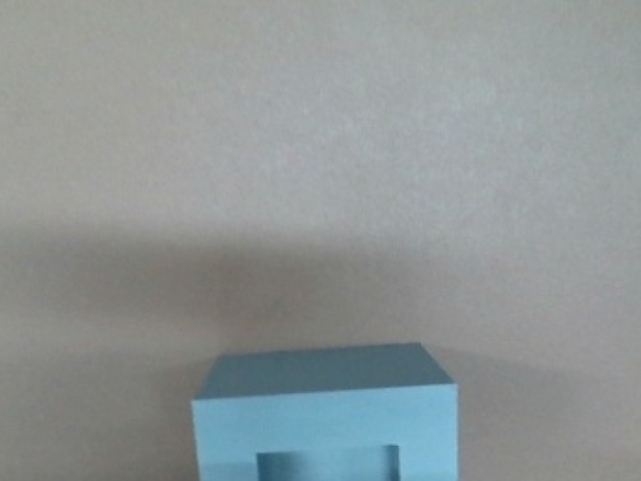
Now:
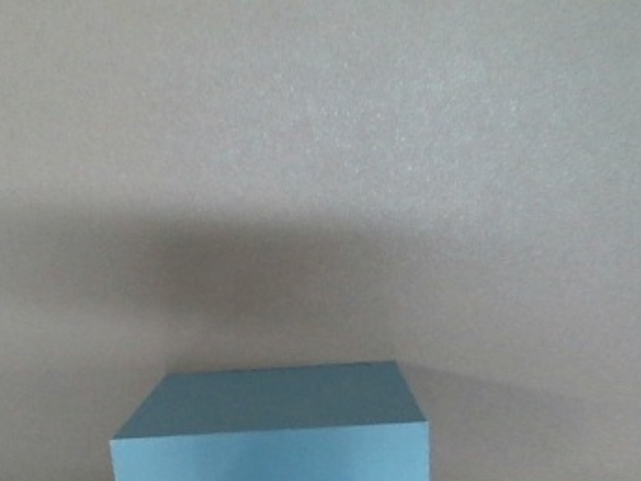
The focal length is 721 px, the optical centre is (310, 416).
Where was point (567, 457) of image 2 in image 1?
[568, 427]
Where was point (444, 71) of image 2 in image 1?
[461, 94]
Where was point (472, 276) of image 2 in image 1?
[485, 269]
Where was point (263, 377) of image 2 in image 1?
[305, 356]
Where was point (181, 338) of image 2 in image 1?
[233, 323]
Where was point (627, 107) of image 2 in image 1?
[616, 124]
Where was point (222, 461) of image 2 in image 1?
[283, 418]
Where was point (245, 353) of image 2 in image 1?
[287, 336]
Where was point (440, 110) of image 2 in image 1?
[458, 127]
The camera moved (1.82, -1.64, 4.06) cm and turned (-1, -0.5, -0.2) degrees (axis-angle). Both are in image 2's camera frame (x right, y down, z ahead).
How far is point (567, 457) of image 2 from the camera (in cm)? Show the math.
Match in image 1: (568, 427)
Lens distortion: small
With the camera's turn undone = (568, 427) rotated by (1, 0.5, 0.2) degrees = (575, 415)
Shift in y = 415 - 457 = -42 px
Pixels from centre = 415 - 416 = -1 px
Depth = (focal length · move down - pixels from centre · move ahead) / shift = (721 · (-1.64) - (-1) · 4.06) / (-42) = (-1182.44 - (-4.06)) / (-42) = -1178.38 / (-42) = 28.1 cm
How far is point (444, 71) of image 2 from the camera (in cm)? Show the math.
Match in image 1: (461, 94)
Lens distortion: small
With the camera's turn undone = (461, 94) rotated by (1, 0.5, 0.2) degrees = (470, 79)
Shift in x = 470 - 444 = 26 px
Pixels from centre = 470 - 310 = 160 px
Depth = (focal length · move right - pixels from centre · move ahead) / shift = (721 · 1.82 - 160 · 4.06) / 26 = (1312.22 - 649.6) / 26 = 662.62 / 26 = 25.5 cm
